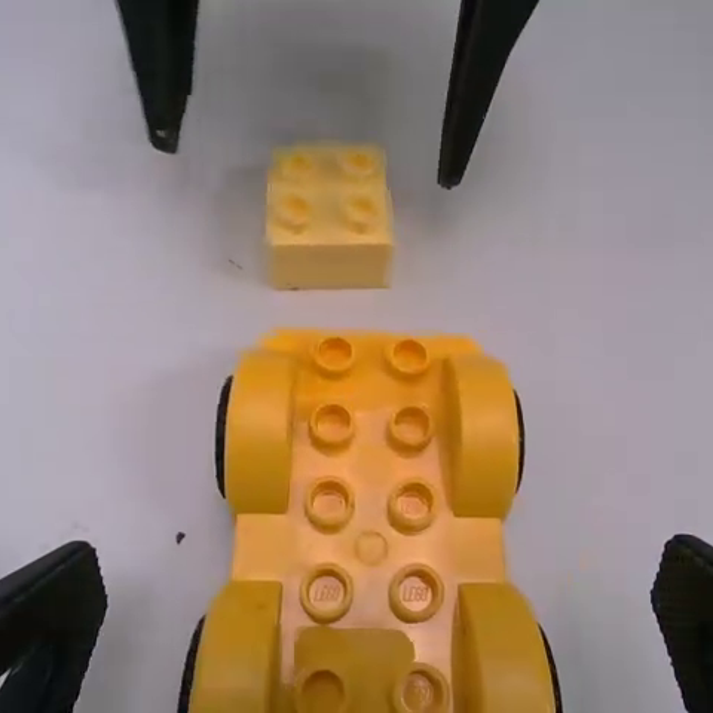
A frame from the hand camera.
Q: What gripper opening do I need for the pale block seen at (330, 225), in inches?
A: About 1.3 in, judging by the image.
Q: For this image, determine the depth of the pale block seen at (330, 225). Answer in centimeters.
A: Its depth is about 14.7 cm.
